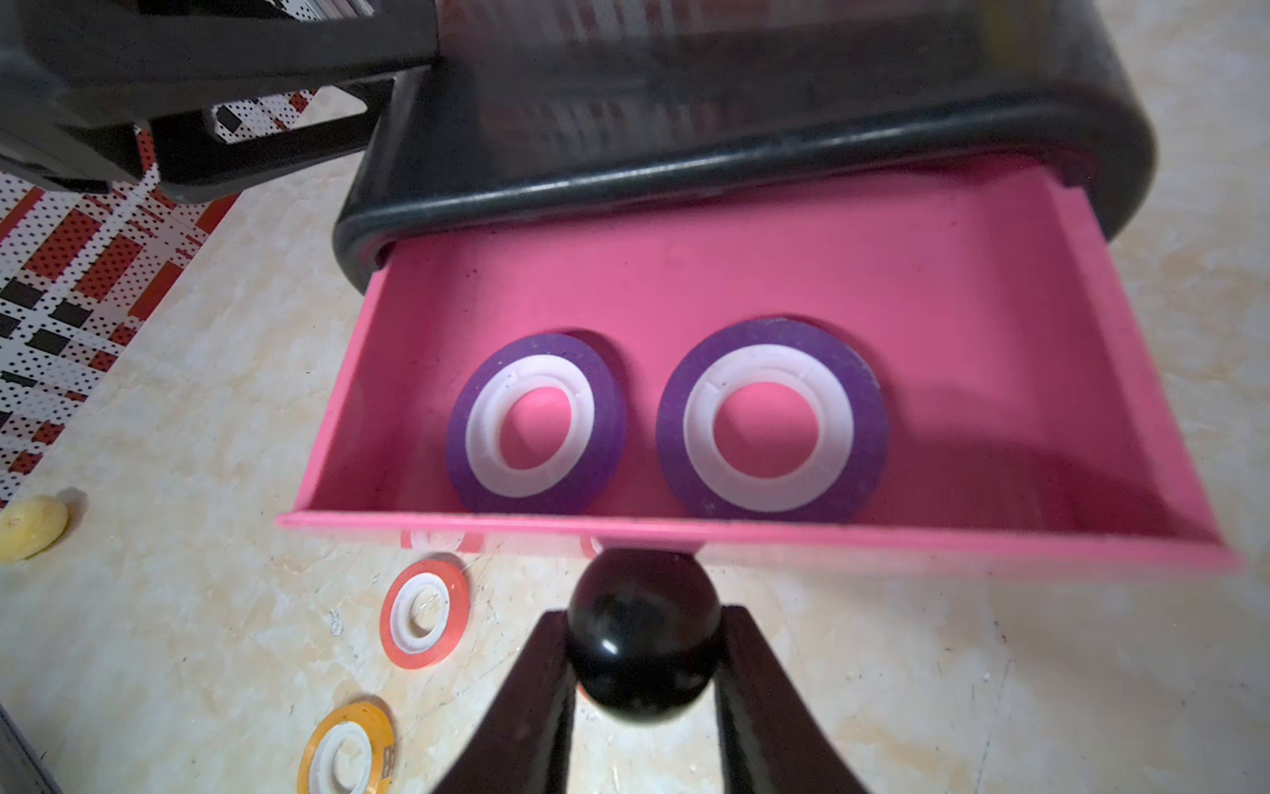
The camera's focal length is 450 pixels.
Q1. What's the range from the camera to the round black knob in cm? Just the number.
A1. 7.7

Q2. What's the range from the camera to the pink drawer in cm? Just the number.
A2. 11.2

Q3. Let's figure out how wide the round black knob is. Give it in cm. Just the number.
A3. 2.7

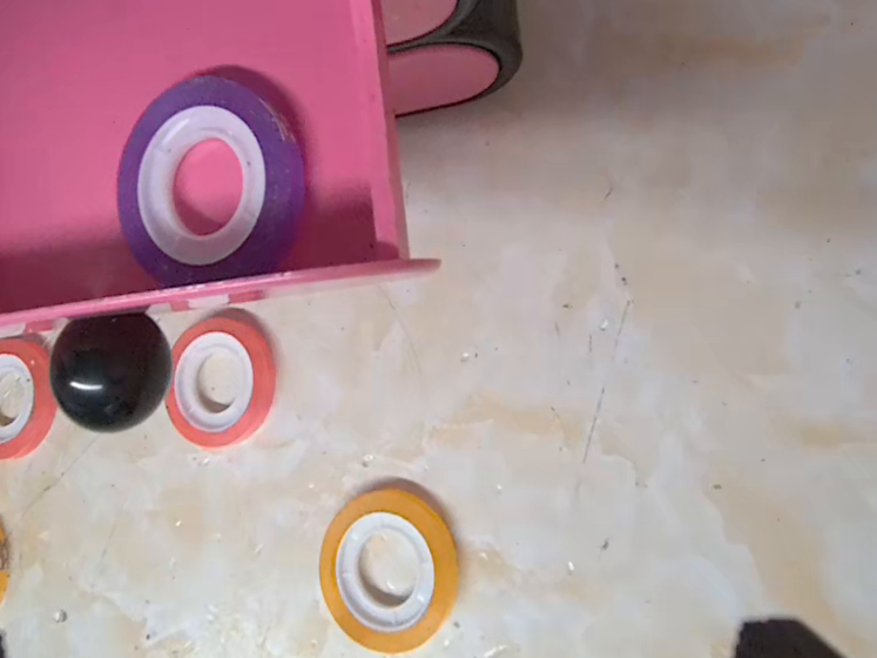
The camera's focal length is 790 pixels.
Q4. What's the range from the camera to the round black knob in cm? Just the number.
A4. 20.2

